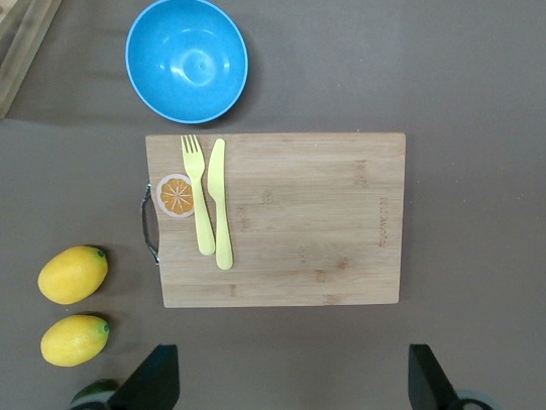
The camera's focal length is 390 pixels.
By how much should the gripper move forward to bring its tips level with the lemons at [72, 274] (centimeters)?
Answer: about 31.4 centimeters
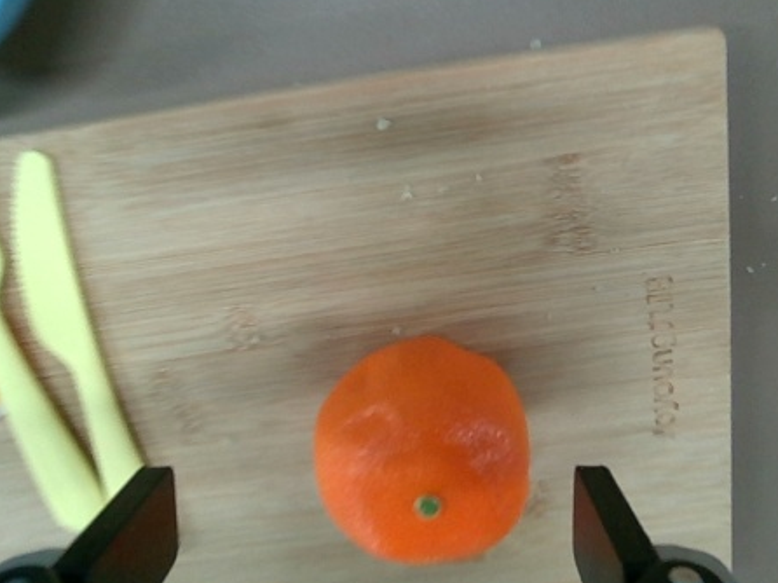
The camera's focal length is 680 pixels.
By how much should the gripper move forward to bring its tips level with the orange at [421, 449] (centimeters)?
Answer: about 3.6 centimeters
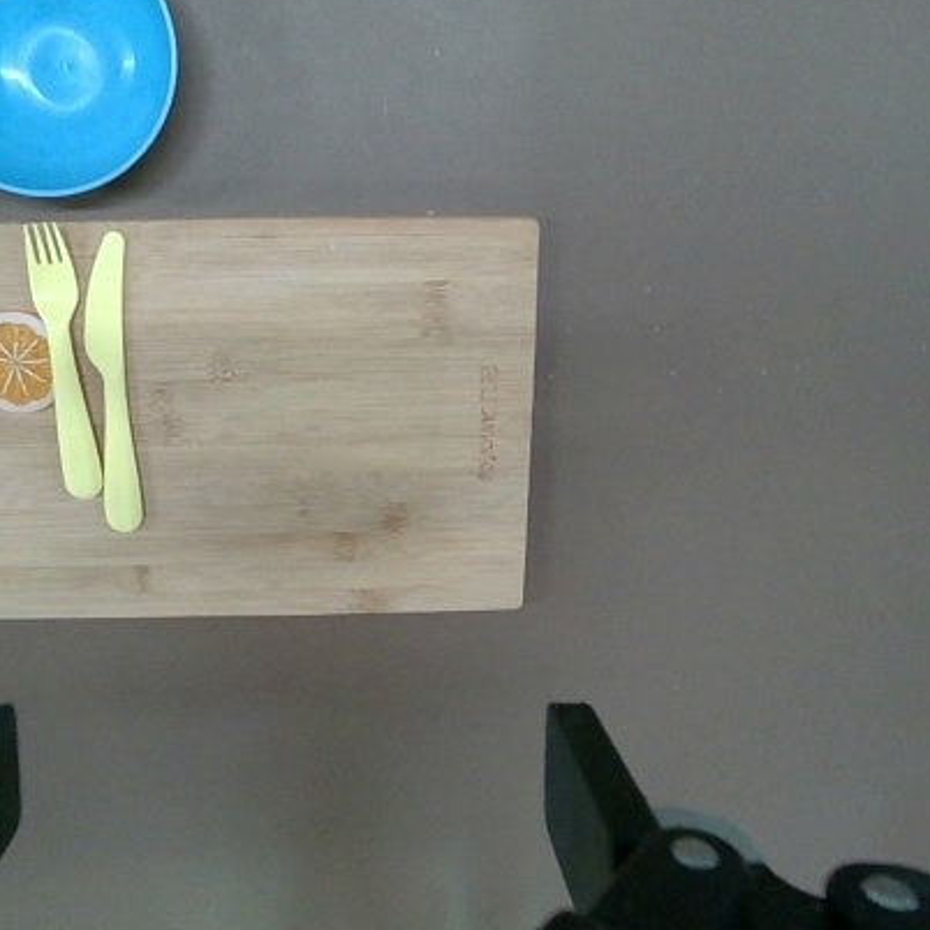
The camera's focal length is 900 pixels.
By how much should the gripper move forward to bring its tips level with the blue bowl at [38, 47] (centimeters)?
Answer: about 32.0 centimeters
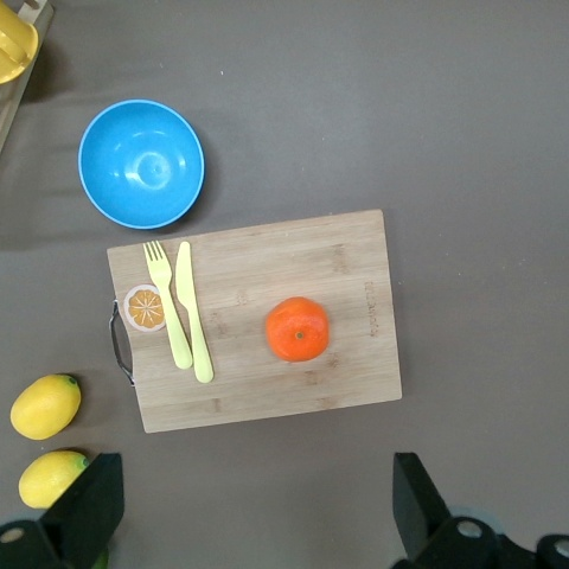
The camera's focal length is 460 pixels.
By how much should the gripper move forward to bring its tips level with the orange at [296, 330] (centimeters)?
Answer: about 33.4 centimeters
